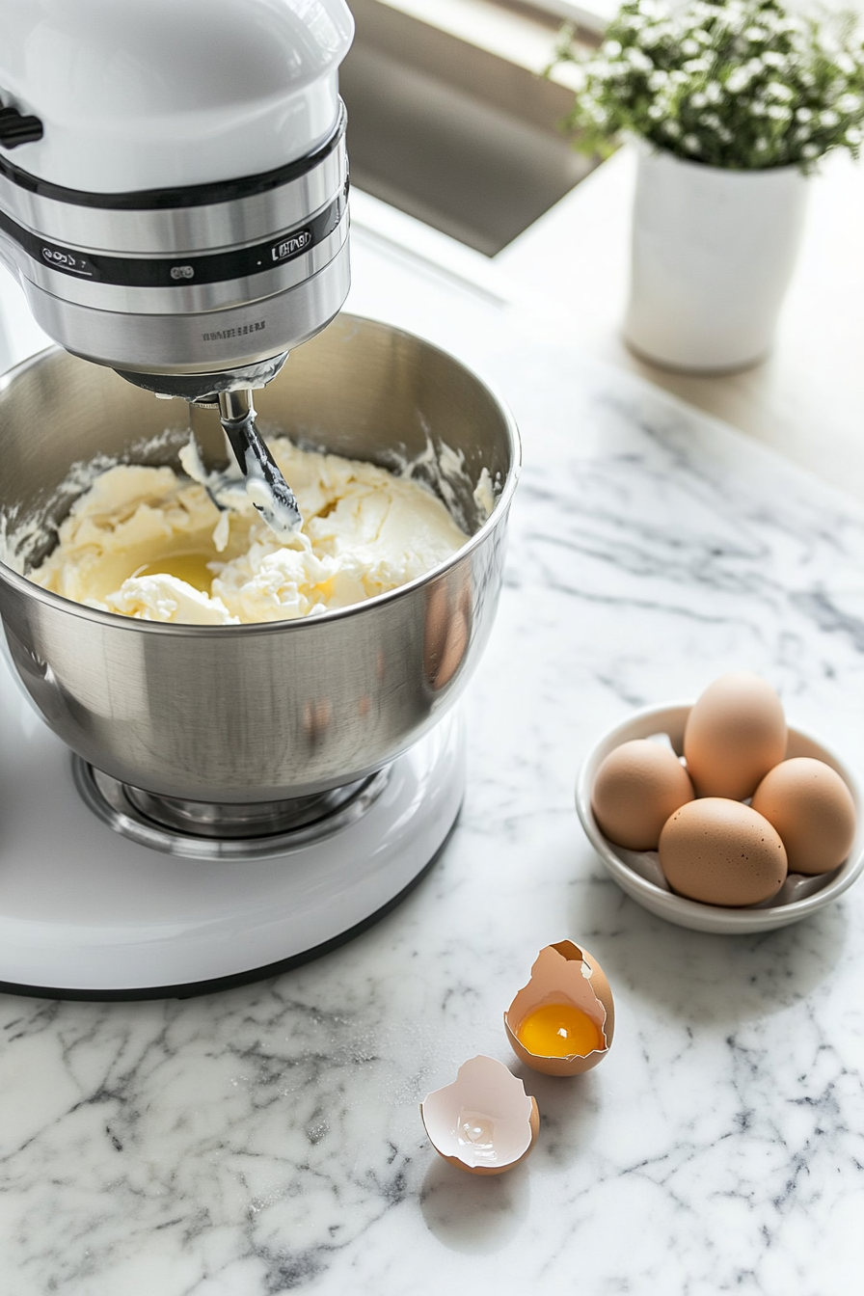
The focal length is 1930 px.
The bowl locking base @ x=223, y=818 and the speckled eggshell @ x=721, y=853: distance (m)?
They're about 0.197 m apart.
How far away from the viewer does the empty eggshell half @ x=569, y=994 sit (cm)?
71.9 cm.
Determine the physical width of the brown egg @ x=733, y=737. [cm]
Somewhere near 4.2 cm.
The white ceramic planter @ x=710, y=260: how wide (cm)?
The white ceramic planter @ x=710, y=260: about 10.7 cm.
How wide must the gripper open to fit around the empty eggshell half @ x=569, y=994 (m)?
That'd be about 0.038 m.
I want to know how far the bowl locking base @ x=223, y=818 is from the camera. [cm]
76.9 cm from the camera.
